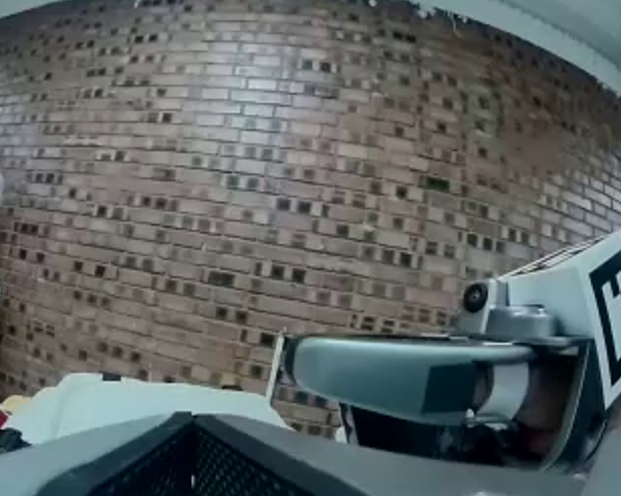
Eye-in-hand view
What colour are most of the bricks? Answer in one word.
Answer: Brown
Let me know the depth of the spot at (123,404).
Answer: 27.1cm
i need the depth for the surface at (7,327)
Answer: 83.5cm
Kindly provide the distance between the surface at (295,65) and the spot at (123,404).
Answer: 129.7cm
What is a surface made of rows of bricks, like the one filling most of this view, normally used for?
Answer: It is normally used as a wall or as paving to walk on.
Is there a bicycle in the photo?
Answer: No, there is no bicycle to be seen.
